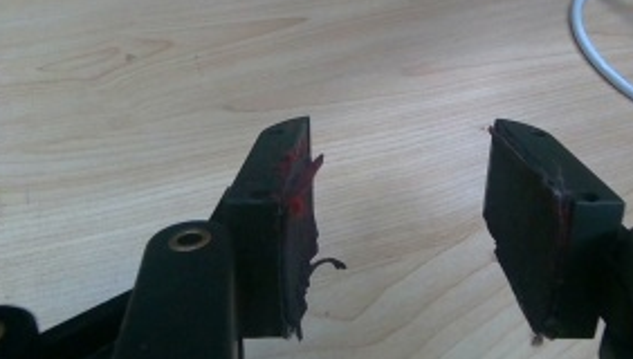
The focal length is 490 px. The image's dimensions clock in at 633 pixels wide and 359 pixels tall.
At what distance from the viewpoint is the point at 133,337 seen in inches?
2.24

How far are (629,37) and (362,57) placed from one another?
6.44 inches

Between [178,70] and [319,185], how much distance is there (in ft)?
0.31

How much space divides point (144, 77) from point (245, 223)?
18.4cm

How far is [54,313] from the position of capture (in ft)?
0.58

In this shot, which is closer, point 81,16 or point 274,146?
point 274,146

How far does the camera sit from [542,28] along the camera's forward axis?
26.9 cm

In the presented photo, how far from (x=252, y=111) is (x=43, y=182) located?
0.293ft

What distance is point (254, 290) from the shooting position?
80 mm

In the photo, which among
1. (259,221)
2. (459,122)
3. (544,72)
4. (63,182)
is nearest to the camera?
(259,221)

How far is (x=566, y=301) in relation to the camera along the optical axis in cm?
7.8

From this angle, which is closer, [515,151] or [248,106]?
[515,151]

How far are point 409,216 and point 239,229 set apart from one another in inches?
5.27

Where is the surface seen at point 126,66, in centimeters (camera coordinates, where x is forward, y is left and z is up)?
(24.0, 9.1, 5.5)

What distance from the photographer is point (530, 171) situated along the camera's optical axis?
83 mm

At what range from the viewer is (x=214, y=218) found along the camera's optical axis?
0.08 m

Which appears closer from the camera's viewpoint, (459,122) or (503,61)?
(459,122)

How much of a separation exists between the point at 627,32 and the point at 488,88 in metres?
0.11

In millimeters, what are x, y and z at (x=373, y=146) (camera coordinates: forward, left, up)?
(220, -26, 15)

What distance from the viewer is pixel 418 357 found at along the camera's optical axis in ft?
0.56

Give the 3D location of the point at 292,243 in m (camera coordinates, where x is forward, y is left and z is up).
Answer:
(0.082, 0.004, -0.010)

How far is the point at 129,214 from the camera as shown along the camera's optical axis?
0.652 feet

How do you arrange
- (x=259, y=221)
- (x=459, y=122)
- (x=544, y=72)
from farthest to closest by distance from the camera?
(x=544, y=72)
(x=459, y=122)
(x=259, y=221)
